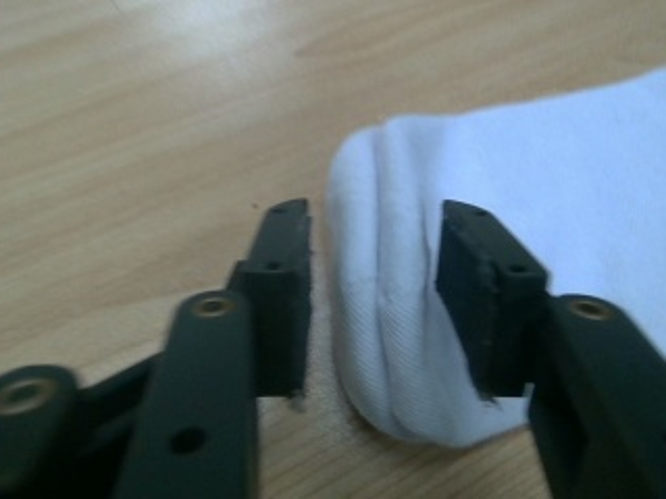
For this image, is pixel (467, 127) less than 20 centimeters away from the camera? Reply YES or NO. YES
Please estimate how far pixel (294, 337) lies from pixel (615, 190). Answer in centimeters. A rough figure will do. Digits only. 10
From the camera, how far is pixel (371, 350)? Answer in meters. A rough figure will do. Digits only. 0.10
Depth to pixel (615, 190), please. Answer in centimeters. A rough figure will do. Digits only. 12
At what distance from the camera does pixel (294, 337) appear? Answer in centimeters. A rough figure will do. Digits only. 8
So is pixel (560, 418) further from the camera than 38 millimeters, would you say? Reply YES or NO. YES
